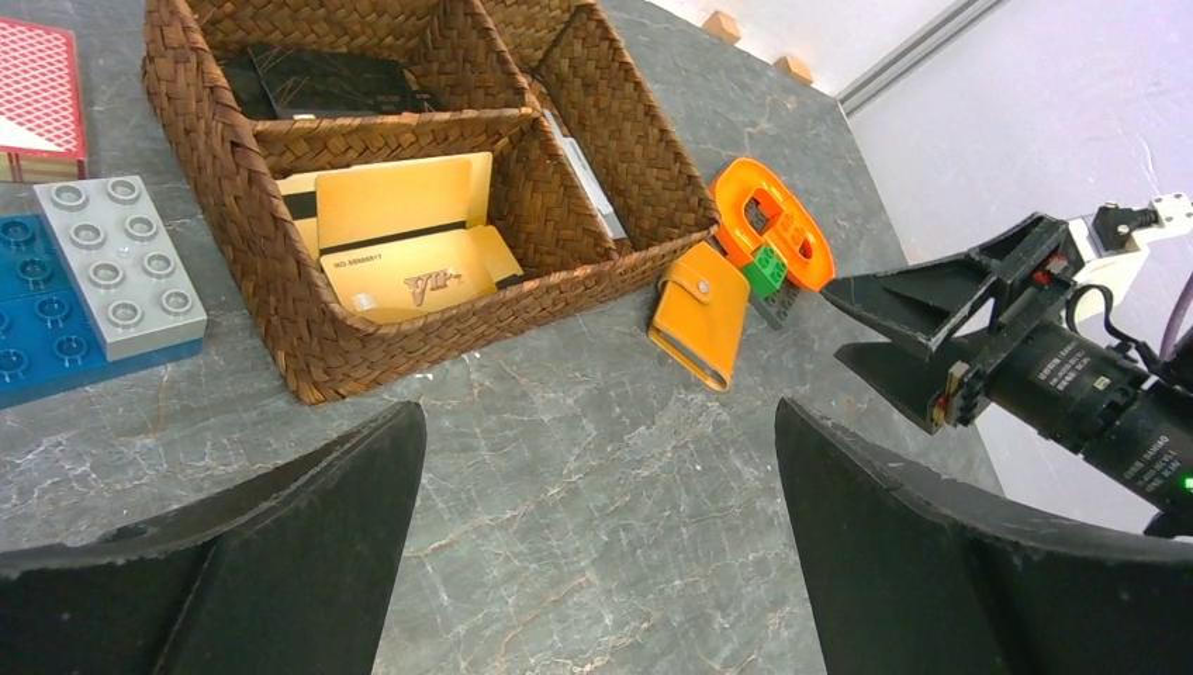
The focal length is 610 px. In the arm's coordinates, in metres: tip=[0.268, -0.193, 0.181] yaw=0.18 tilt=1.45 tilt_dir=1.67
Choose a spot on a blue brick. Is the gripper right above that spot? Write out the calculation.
Blue brick: at (35, 331)
Spot straight below the gripper: (380, 543)
Error right in the picture: about -0.137 m
Error up in the picture: about 0.051 m
Picture right, in the arm's axes = (cos(yaw), sin(yaw)) = (cos(0.18), sin(0.18)) = (0.984, 0.179)
Picture up, in the arm's axes = (-sin(yaw), cos(yaw)) = (-0.179, 0.984)
Move = error right * picture right + error up * picture up = -0.137 * (0.984, 0.179) + 0.051 * (-0.179, 0.984) = (-0.144, 0.026) m
New position = tip + move = (0.268, -0.193) + (-0.144, 0.026) = (0.124, -0.167) m
Length of the move = sqrt((-0.144)^2 + 0.026^2) = 0.146 m
Lined up (within 0.02 m)? 0.146 >= 0.02, so no
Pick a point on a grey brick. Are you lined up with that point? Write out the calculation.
Grey brick: at (121, 267)
Spot straight below the gripper: (380, 543)
Error right in the picture: about -0.121 m
Error up in the picture: about 0.075 m
Picture right, in the arm's axes = (cos(yaw), sin(yaw)) = (cos(0.18), sin(0.18)) = (0.984, 0.179)
Picture up, in the arm's axes = (-sin(yaw), cos(yaw)) = (-0.179, 0.984)
Move = error right * picture right + error up * picture up = -0.121 * (0.984, 0.179) + 0.075 * (-0.179, 0.984) = (-0.132, 0.052) m
New position = tip + move = (0.268, -0.193) + (-0.132, 0.052) = (0.136, -0.141) m
Length of the move = sqrt((-0.132)^2 + 0.052^2) = 0.142 m
Lined up (within 0.02 m)? 0.142 >= 0.02, so no
